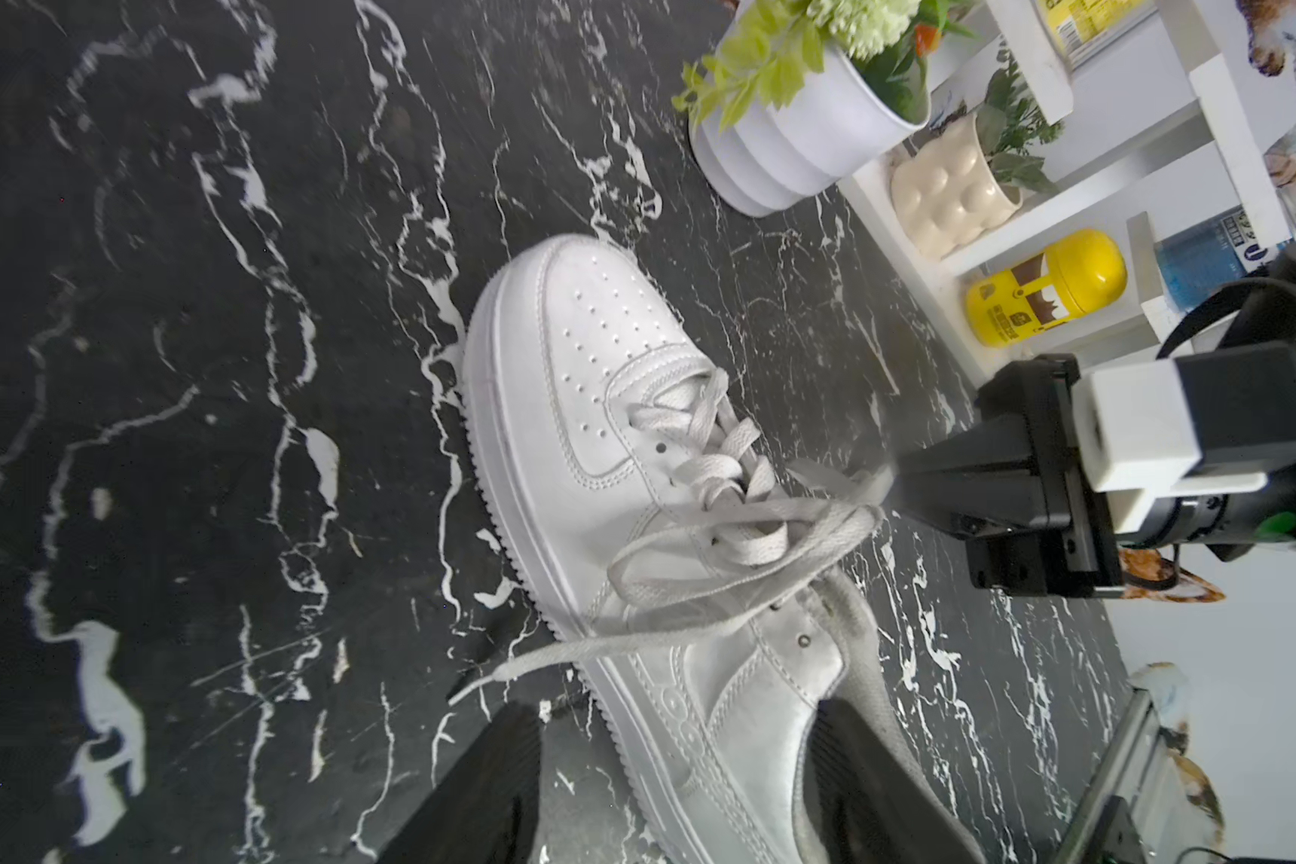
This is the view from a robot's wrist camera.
1. If you slide a card upward over the picture from the bottom, which of the sneaker or the yellow jar disappears later?
(A) the sneaker
(B) the yellow jar
B
2. Suppose the yellow jar got nudged directly toward the sneaker. Would it move to the right or left in the image?
(A) right
(B) left
B
3. If this image had been mistakenly mirrored left-to-right, on which side of the yellow jar would the sneaker appear, right or left?
(A) left
(B) right
B
4. Which direction should the yellow jar be pushed, toward the camera or away from the camera, so it ends up the same distance from the lens as the sneaker?
(A) toward the camera
(B) away from the camera
A
5. If this were one lens of a stereo pair, which would show the larger disparity between left and right images: the yellow jar or the sneaker?
(A) the yellow jar
(B) the sneaker
B
